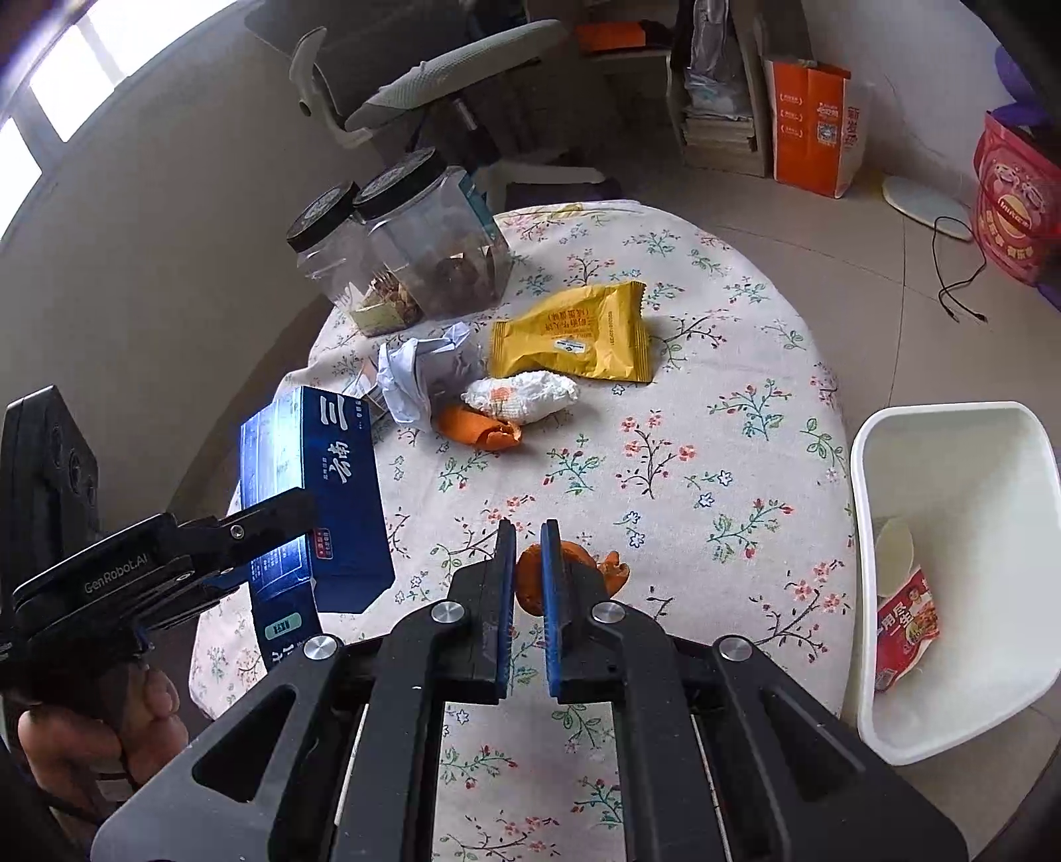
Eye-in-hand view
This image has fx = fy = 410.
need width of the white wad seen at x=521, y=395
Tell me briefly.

About 3.6 cm across.

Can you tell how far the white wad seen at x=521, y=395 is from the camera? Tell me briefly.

It's about 28.5 cm away.

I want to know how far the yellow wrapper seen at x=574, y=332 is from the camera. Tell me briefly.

Looks like 30.9 cm.

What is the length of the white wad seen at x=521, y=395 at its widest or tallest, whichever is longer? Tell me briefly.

8.0 cm.

